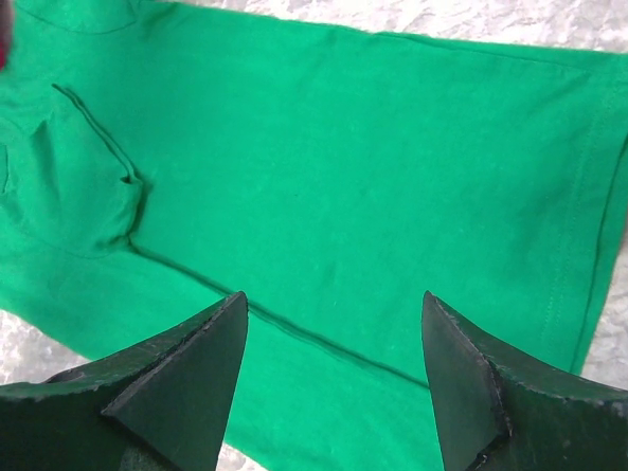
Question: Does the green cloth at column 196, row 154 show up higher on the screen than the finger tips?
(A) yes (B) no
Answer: A

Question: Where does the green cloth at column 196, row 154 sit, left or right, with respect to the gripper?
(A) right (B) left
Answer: B

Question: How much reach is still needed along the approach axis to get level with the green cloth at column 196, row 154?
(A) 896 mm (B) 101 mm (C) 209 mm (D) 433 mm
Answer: C

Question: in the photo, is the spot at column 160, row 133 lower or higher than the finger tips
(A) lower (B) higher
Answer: B

